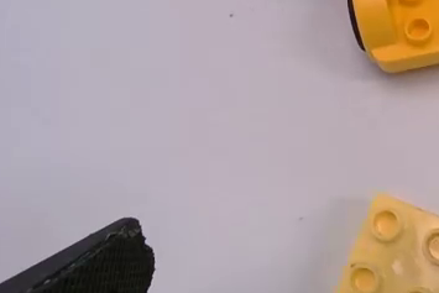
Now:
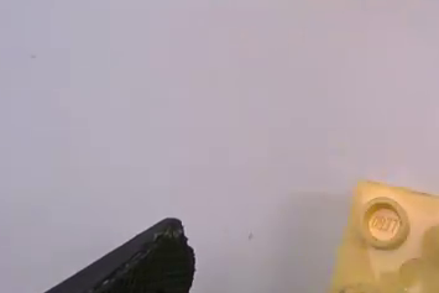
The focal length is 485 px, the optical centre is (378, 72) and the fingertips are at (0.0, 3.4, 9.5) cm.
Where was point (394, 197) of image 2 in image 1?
[397, 209]
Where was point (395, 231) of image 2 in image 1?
[393, 231]
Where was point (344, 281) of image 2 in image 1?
[355, 258]
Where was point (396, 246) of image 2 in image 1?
[392, 241]
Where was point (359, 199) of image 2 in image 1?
[373, 207]
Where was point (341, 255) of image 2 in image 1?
[356, 241]
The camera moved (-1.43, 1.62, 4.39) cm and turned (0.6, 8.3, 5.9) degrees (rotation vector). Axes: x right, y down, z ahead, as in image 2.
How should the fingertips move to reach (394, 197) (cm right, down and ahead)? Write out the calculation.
In image 1: (397, 209)
Lens distortion: small
Without the rotation = (397, 209) rotated by (-0.6, -8.3, -5.9) degrees = (341, 216)
Parallax in x = 341 − 394 = -53 px
Pixels from centre = 341 − 378 = -37 px
Depth = (focal length × move right − pixels from centre × move ahead) ÷ parallax = (485 × (-1.43) − (-37) × 4.39) ÷ (-53) = (-693.55 − (-162.43)) ÷ (-53) = -531.12 ÷ (-53) = 10.0 cm
Right of the camera = (x − centre x) × depth ÷ focal length = (394 − 378) × 10.0 ÷ 485 = 0.3 cm
Down from the camera = (y − centre y) × depth ÷ focal length = (197 − 72) × 10.0 ÷ 485 = 2.6 cm
From the fingertips = (right, down, depth) − fingertips = (0.3, 2.6, 10.0) − (0.0, 3.4, 9.5) = (0.3, -0.8, 0.5) cm
Would closing now pinch that exact spot? maybe
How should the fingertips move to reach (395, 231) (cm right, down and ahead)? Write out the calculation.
In image 1: (393, 231)
Lens distortion: small
Without the rotation = (393, 231) rotated by (-0.6, -8.3, -5.9) degrees = (339, 238)
Parallax in x = 339 − 395 = -56 px
Pixels from centre = 339 − 378 = -39 px
Depth = (focal length × move right − pixels from centre × move ahead) ÷ parallax = (485 × (-1.43) − (-39) × 4.39) ÷ (-56) = (-693.55 − (-171.21)) ÷ (-56) = -522.34 ÷ (-56) = 9.3 cm
Right of the camera = (x − centre x) × depth ÷ focal length = (395 − 378) × 9.3 ÷ 485 = 0.3 cm
Down from the camera = (y − centre y) × depth ÷ focal length = (231 − 72) × 9.3 ÷ 485 = 3.0 cm
From the fingertips = (right, down, depth) − fingertips = (0.3, 3.0, 9.3) − (0.0, 3.4, 9.5) = (0.3, -0.4, -0.2) cm
Would closing now pinch that exact spot? yes
